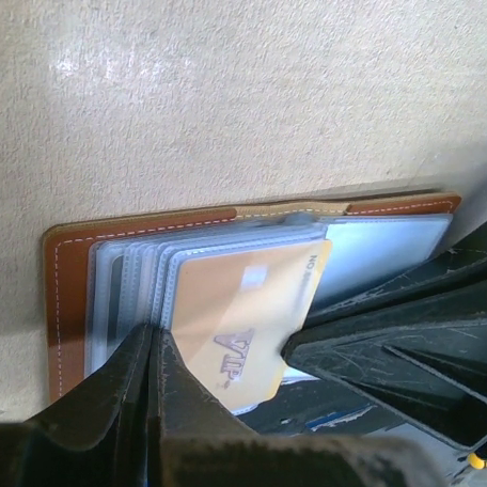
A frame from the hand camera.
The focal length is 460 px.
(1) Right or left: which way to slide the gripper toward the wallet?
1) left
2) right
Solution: 1)
